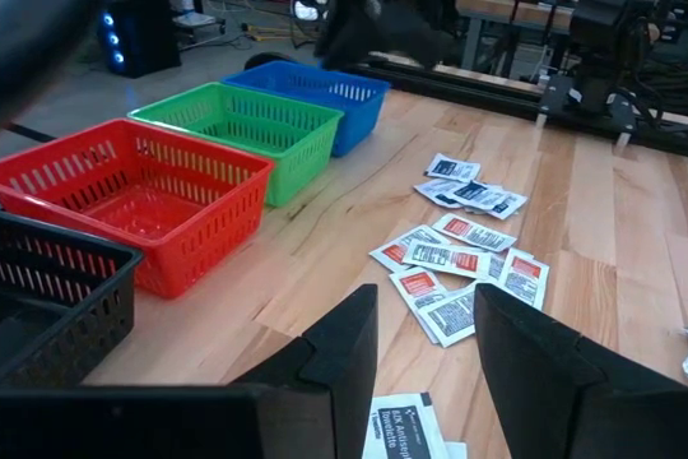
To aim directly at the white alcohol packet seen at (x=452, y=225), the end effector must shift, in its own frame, down.
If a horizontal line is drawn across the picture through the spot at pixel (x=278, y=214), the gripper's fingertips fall below it.
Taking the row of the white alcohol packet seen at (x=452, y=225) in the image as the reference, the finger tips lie below it.
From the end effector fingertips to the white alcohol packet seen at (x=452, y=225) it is 24.7 cm.
